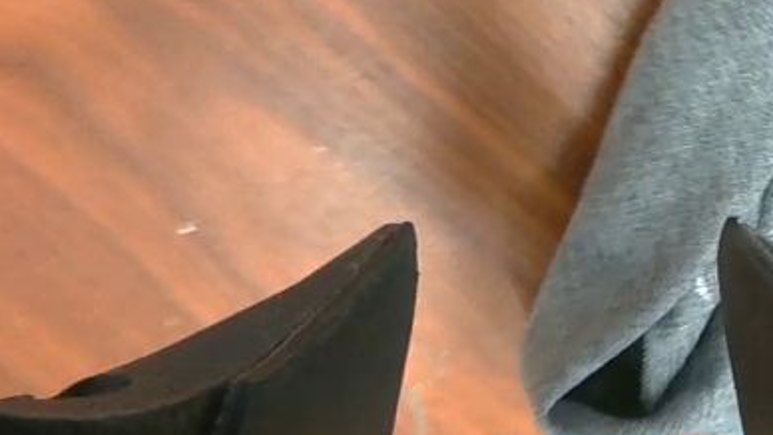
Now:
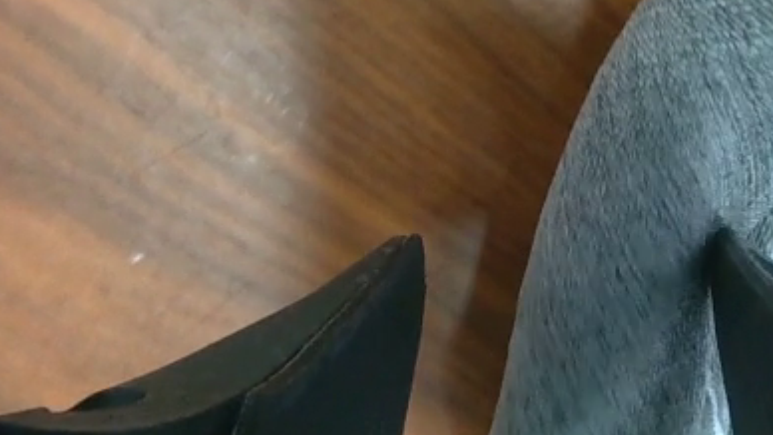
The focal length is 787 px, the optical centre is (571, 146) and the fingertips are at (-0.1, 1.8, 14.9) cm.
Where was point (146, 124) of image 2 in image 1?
[338, 56]
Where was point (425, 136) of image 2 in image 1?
[521, 76]
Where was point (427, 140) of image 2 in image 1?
[522, 78]
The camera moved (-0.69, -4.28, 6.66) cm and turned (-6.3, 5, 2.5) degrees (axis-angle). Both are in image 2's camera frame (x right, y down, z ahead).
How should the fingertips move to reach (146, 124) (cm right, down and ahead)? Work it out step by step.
Match in image 1: (338, 56)
Lens distortion: small
Corrected for the turn = (338, 56) rotated by (6.3, -5, -2.5) degrees = (250, -25)
Disparity in y = -25 - 124 = -149 px
Pixels from centre = -25 - 146 = -171 px
Depth = (focal length * move down - pixels from centre * move ahead) / disparity = (787 * (-4.28) - (-171) * 6.66) / (-149) = (-3368.36 - (-1138.86)) / (-149) = -2229.5 / (-149) = 15.0 cm
Right of the camera = (x - centre x) * depth / focal length = (146 - 571) * 15.0 / 787 = -8.1 cm
Down from the camera = (y - centre y) * depth / focal length = (124 - 146) * 15.0 / 787 = -0.4 cm
From the fingertips = (right, down, depth) - fingertips = (-8.1, -0.4, 15.0) - (-0.1, 1.8, 14.9) = (-8.0, -2.2, 0.1) cm
Would closing now pinch that exact spot? no
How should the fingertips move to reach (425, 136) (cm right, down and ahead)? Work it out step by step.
Match in image 1: (521, 76)
Lens distortion: small
Corrected for the turn = (521, 76) rotated by (6.3, -5, -2.5) degrees = (445, -10)
Disparity in y = -10 - 136 = -146 px
Pixels from centre = -10 - 146 = -156 px
Depth = (focal length * move down - pixels from centre * move ahead) / disparity = (787 * (-4.28) - (-156) * 6.66) / (-146) = (-3368.36 - (-1038.96)) / (-146) = -2329.4 / (-146) = 16.0 cm
Right of the camera = (x - centre x) * depth / focal length = (425 - 571) * 16.0 / 787 = -3.0 cm
Down from the camera = (y - centre y) * depth / focal length = (136 - 146) * 16.0 / 787 = -0.2 cm
From the fingertips = (right, down, depth) - fingertips = (-3.0, -0.2, 16.0) - (-0.1, 1.8, 14.9) = (-2.9, -2.0, 1.1) cm
Would closing now pinch that exact spot? no
